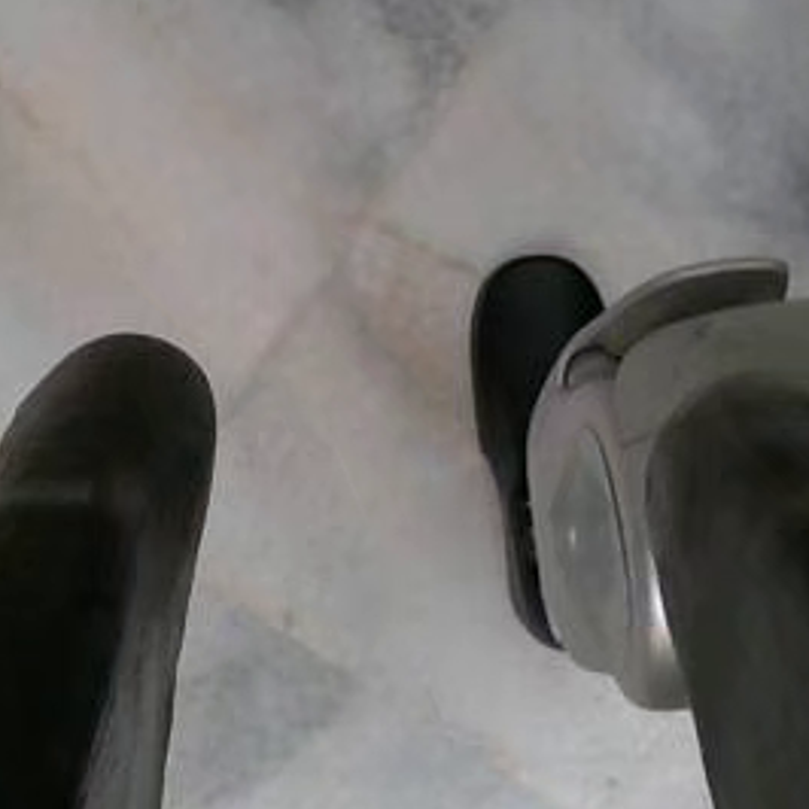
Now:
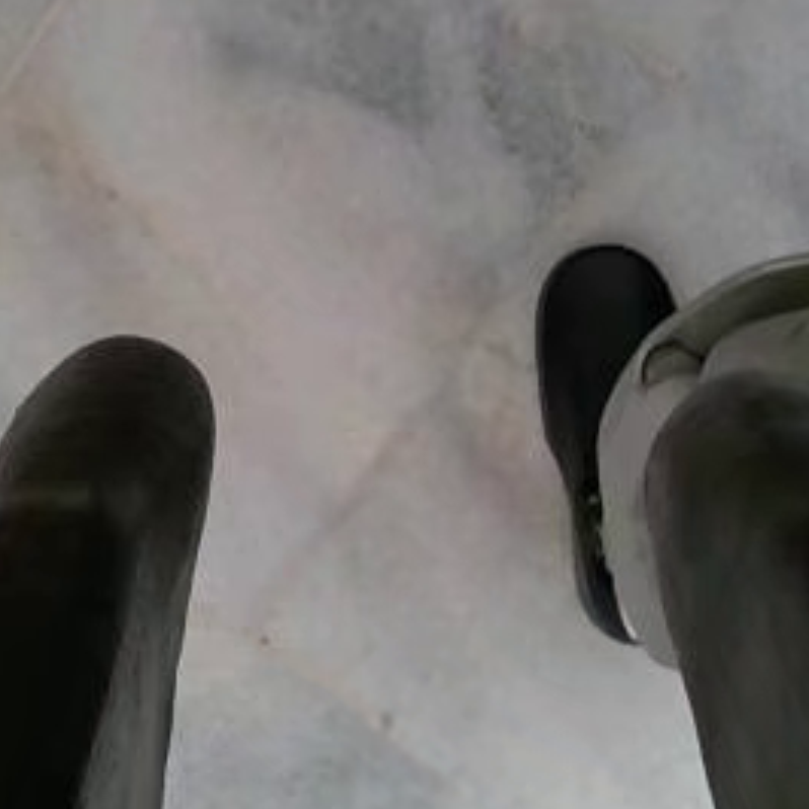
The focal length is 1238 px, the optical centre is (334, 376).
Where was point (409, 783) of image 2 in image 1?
[314, 681]
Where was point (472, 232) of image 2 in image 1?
[358, 113]
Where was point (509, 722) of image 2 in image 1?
[413, 611]
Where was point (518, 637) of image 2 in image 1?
[419, 522]
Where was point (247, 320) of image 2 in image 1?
[135, 210]
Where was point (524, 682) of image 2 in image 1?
[427, 569]
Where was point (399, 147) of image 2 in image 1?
[283, 30]
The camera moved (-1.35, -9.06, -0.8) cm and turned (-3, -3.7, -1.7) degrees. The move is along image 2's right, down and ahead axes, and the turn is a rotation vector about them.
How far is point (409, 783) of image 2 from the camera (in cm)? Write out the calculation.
Same point in image 1: (314, 681)
Lens distortion: small
Corrected for the turn = (314, 681) rotated by (3, 3.7, 1.7) degrees = (386, 614)
Parallax in y = 614 - 783 = -169 px
Pixels from centre = 614 - 376 = 238 px
Depth = (focal length * move down - pixels from centre * move ahead) / parallax = (1238 * (-9.06) - 238 * (-0.8)) / (-169) = (-11216.28 - (-190.4)) / (-169) = -11025.88 / (-169) = 65.2 cm
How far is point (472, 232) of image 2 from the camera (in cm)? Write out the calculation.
Same point in image 1: (358, 113)
Lens distortion: small
Corrected for the turn = (358, 113) rotated by (3, 3.7, 1.7) degrees = (448, 45)
Parallax in y = 45 - 232 = -187 px
Pixels from centre = 45 - 376 = -331 px
Depth = (focal length * move down - pixels from centre * move ahead) / parallax = (1238 * (-9.06) - (-331) * (-0.8)) / (-187) = (-11216.28 - 264.8) / (-187) = -11481.08 / (-187) = 61.4 cm
